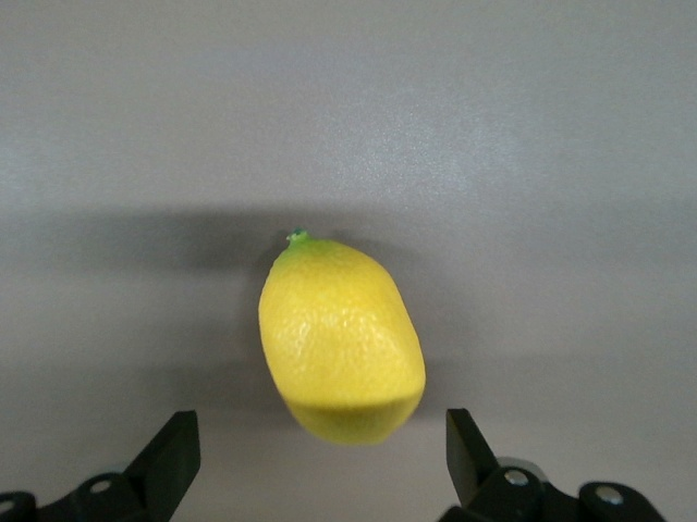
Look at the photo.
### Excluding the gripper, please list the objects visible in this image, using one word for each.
Lemon

### Looking from the camera, how much further away is pixel 185,196 than the lemon at 340,340? Reply in plain English.
Pixel 185,196 sits deeper in the scene than the lemon at 340,340, by 0.047 m.

### Distance between pixel 25,37 and the lemon at 340,340 please
Reply in plain English.
Taking depth into account, pixel 25,37 and the lemon at 340,340 are 0.194 m apart.

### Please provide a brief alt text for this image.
Yellow lemon on a plain grey surface

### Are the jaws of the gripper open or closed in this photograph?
Open, with a gap between

